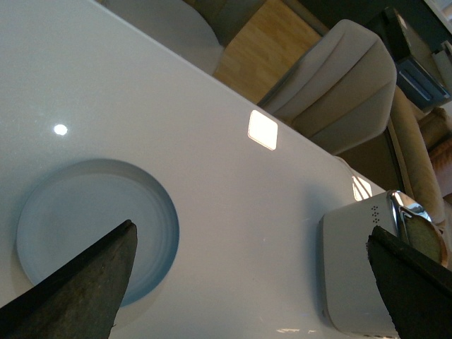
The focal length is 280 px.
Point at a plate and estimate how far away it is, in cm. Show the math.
Pixel: (92, 225)
Edges: (22, 209), (177, 247)
Size in the image = √((177 − 22)² + (247 − 209)²) = 160 px
True size ≈ 20.3 cm
Depth = focal length × true size / size in the image = 280 × 20.3 / 160 = 35.5 cm
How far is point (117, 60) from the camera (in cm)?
52.0
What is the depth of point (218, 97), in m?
0.639
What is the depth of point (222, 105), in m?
0.635
